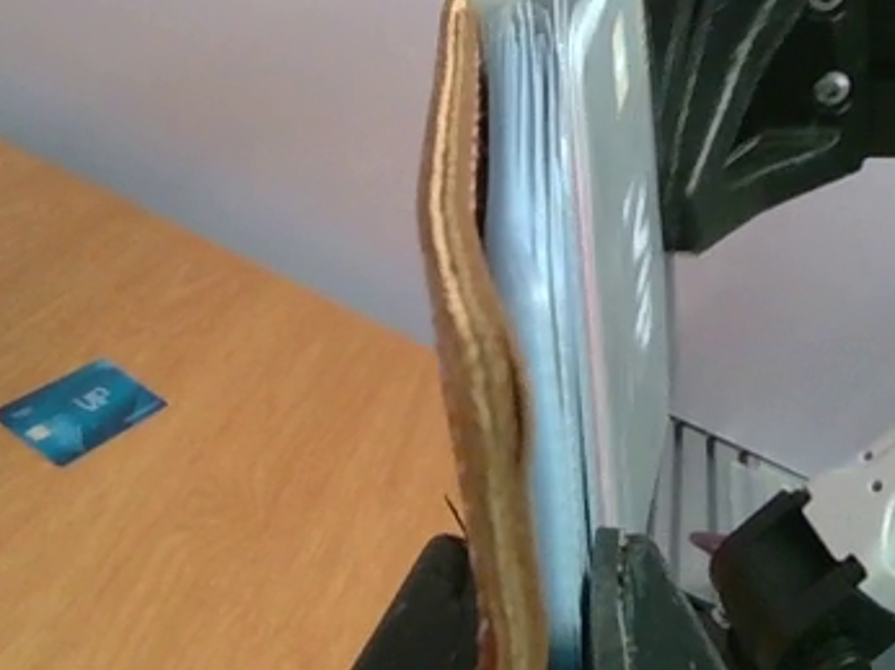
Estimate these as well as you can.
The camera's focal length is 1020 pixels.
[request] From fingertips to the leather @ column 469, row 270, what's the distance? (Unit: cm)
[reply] 3.5 cm
